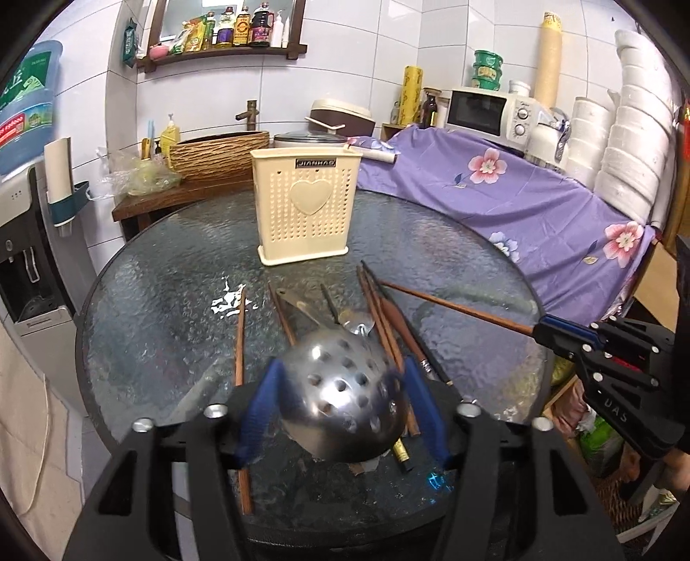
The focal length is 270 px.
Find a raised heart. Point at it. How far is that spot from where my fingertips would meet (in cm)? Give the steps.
Where the fingertips would meet: pixel (343, 360), depth ≈ 13.1 cm
Raised heart: pixel (305, 209), depth ≈ 34.1 cm
Ahead = object depth − fingertip depth = 34.1 − 13.1 = 21.0 cm
Right of the fingertips ≈ -5.2 cm
Down from the fingertips ≈ -14.4 cm
Total distance = √(ahead² + right² + down²) = √(21.0² + (-5.2)² + (-14.4)²) = 26.0 cm
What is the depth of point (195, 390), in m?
0.20
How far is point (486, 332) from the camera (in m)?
0.30
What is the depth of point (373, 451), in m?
0.10
